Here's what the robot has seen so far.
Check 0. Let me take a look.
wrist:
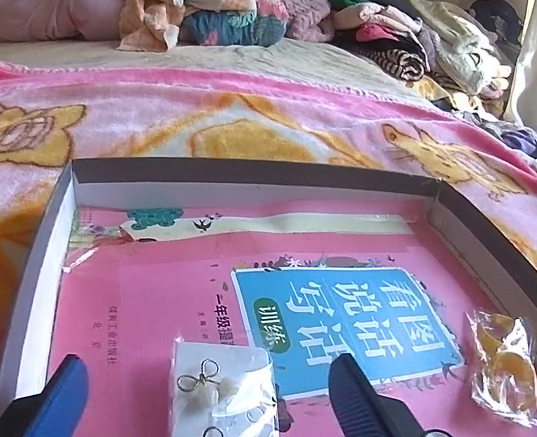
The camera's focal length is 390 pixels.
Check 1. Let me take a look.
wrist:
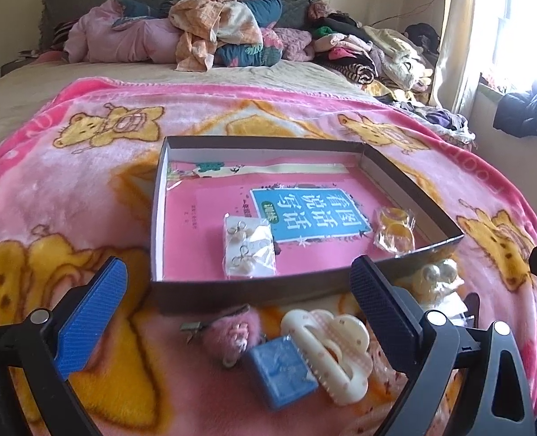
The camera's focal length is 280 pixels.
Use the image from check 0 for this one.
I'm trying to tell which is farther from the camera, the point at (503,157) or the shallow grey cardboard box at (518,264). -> Farther: the point at (503,157)
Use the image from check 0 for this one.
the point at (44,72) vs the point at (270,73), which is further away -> That's the point at (270,73).
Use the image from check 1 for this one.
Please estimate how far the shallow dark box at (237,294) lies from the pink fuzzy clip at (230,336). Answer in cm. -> Around 3.2 centimeters.
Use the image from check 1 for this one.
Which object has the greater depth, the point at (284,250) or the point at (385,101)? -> I think the point at (385,101).
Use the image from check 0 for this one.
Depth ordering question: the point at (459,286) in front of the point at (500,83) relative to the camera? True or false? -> true
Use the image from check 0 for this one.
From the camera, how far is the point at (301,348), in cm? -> The camera is 18.1 centimeters from the point at (301,348).
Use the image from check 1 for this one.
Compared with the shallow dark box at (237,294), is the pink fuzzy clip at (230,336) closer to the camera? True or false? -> true
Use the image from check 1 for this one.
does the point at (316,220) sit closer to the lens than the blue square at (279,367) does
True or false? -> false
